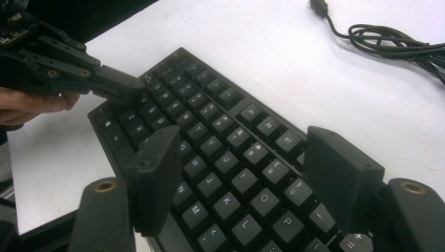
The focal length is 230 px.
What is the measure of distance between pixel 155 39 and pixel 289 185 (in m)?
0.282

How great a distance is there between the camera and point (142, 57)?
1.004 ft

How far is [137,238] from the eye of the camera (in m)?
0.164

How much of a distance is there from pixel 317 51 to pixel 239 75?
0.275ft

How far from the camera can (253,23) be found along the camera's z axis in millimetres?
292

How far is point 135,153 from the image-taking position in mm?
190

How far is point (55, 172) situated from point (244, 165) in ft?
0.621

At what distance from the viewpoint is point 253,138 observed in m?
0.168

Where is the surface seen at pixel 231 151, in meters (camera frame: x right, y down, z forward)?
(0.007, 0.019, 0.170)

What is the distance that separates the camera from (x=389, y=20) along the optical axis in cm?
23.7

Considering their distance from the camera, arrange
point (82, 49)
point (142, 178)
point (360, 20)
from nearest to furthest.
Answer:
point (142, 178) → point (82, 49) → point (360, 20)

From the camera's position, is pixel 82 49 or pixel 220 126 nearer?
pixel 220 126

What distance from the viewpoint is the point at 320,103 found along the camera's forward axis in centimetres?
19.7

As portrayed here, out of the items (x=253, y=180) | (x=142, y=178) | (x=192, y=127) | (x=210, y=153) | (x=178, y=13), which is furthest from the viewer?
(x=178, y=13)

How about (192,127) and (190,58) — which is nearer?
(192,127)

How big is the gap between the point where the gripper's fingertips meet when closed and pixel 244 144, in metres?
0.054

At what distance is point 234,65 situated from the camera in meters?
0.252

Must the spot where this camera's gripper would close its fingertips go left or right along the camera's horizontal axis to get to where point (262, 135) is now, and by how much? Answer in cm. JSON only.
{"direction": "right", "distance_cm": 2.1}

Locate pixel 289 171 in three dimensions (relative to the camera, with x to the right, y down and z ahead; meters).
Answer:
(0.043, 0.029, 0.145)

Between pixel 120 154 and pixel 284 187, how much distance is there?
13.4 centimetres

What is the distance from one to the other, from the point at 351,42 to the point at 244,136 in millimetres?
161

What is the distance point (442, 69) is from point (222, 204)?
0.662ft

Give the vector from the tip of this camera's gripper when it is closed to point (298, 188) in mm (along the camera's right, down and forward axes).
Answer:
(37, 31, 25)

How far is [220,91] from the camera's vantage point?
204mm

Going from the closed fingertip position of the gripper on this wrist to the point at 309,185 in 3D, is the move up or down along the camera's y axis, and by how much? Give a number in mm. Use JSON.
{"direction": "down", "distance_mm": 19}

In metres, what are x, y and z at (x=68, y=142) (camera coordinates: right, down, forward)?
(-0.164, 0.017, 0.243)
